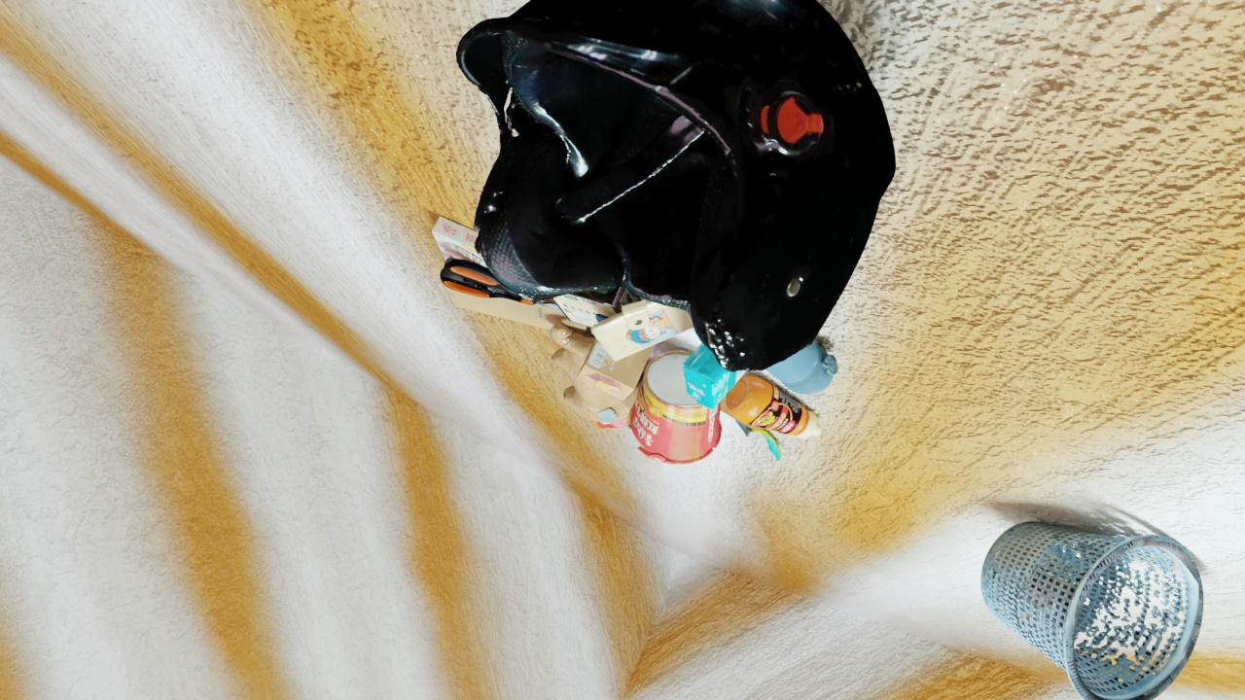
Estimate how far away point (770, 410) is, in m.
1.206
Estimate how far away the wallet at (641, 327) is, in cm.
109.6
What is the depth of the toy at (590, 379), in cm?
139.9
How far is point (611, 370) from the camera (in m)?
1.220
